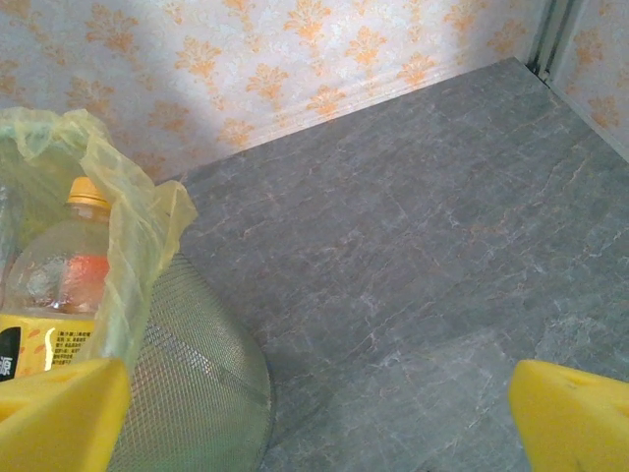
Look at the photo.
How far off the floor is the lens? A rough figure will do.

roughly 407 millimeters

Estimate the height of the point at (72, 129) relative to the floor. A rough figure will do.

roughly 291 millimeters

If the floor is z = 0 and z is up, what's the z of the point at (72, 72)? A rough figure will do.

roughly 193 millimeters

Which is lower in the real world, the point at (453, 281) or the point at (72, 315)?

the point at (453, 281)

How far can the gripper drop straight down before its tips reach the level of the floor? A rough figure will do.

roughly 311 millimeters

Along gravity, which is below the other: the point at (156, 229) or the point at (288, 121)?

the point at (288, 121)

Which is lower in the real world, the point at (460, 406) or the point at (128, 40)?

the point at (460, 406)

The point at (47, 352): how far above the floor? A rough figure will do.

roughly 246 millimeters

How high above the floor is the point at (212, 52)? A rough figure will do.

roughly 158 millimeters

